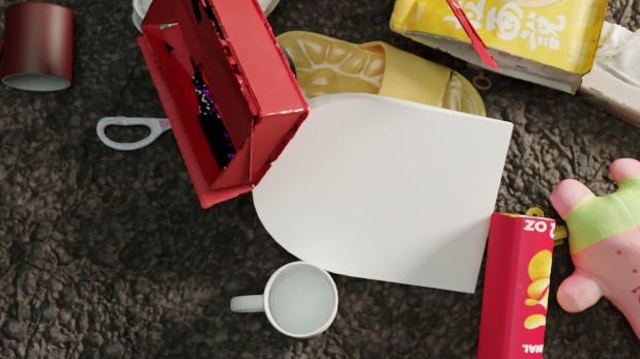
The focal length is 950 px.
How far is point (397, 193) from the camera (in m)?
0.99
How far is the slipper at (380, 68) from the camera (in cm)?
106.1
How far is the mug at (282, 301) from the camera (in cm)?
98.5
